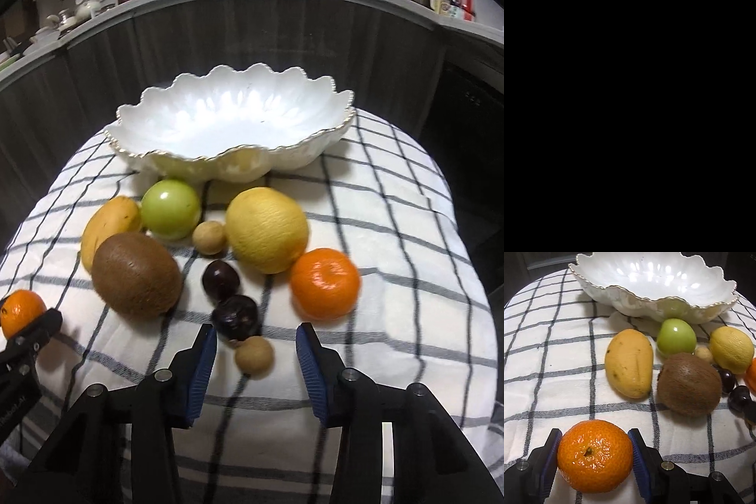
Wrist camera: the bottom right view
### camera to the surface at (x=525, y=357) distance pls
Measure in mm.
193 millimetres

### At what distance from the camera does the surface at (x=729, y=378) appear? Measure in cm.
17.3 centimetres

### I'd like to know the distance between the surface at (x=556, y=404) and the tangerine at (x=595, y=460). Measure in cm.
9.7 centimetres

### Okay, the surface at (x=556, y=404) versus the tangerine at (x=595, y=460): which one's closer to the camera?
the tangerine at (x=595, y=460)

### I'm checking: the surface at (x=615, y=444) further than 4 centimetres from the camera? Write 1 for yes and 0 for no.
1

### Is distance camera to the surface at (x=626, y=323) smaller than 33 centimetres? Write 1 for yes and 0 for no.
1

